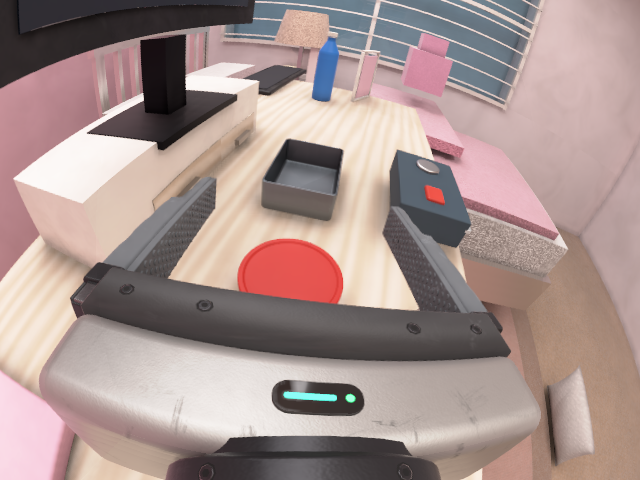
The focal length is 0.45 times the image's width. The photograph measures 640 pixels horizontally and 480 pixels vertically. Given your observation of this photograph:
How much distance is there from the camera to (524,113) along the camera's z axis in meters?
1.730

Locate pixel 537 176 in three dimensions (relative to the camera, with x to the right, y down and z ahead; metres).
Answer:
(1.989, -0.581, 2.038)

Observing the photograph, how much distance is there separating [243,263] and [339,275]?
0.096 m

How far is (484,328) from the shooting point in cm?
8.1

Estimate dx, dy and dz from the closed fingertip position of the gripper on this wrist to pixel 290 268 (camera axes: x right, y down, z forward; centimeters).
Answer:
(-1.7, 5.3, 7.7)

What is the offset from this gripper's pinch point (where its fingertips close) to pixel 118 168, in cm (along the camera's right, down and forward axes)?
(-20.8, -5.3, 4.5)

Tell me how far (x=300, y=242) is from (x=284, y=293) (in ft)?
0.225

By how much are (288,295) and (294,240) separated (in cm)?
7.1

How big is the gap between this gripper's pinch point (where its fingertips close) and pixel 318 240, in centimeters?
19.2

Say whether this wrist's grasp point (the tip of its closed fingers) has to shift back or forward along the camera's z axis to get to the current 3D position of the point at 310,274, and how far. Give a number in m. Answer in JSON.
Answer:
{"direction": "forward", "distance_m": 0.075}

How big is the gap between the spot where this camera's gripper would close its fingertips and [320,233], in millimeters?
202

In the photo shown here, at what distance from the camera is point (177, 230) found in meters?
0.131

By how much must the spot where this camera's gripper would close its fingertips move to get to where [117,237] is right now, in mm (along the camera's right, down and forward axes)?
(-221, 22, 66)

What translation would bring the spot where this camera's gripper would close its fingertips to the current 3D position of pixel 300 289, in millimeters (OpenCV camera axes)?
(-6, 72, 60)

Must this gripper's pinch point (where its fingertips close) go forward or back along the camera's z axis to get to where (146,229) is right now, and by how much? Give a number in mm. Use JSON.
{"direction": "back", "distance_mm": 93}

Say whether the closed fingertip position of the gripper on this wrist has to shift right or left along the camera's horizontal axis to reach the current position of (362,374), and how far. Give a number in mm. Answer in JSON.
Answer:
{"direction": "right", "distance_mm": 22}

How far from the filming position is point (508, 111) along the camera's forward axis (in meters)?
1.767

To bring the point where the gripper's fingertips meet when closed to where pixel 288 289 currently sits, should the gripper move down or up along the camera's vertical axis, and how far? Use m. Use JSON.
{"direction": "down", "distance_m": 0.071}

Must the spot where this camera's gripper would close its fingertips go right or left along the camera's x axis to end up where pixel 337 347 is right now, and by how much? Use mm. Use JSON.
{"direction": "right", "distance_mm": 17}

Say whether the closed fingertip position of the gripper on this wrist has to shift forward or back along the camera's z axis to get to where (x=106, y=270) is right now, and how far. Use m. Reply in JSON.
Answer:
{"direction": "back", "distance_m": 0.124}
